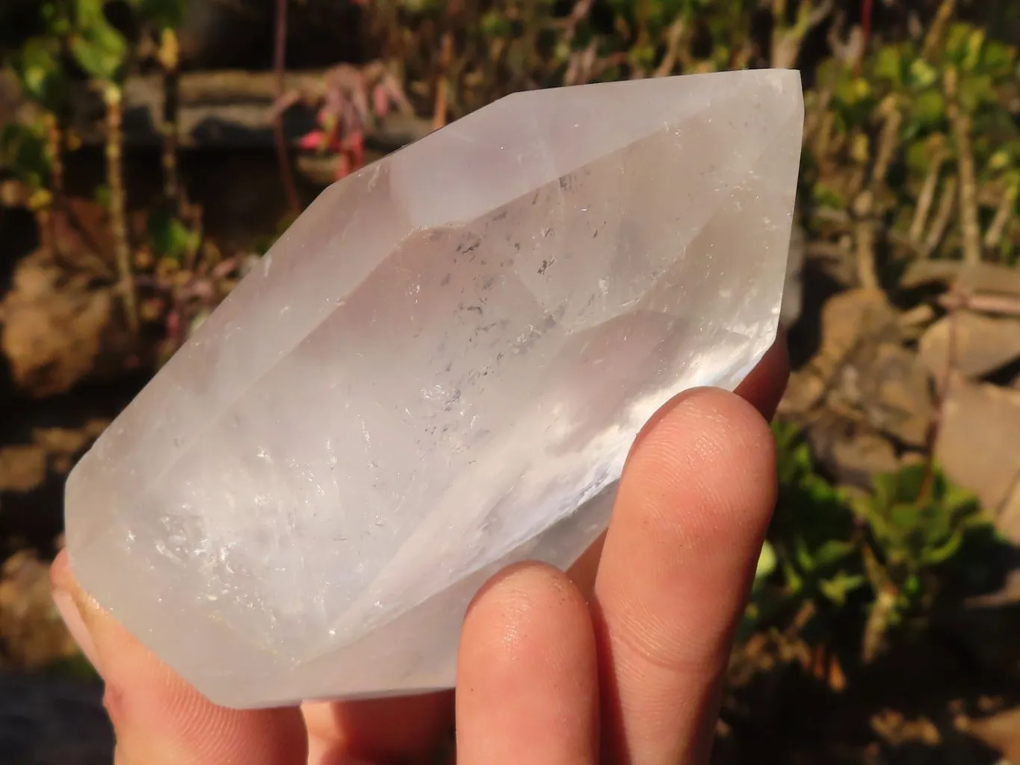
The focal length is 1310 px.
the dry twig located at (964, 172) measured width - 0.9 cm.
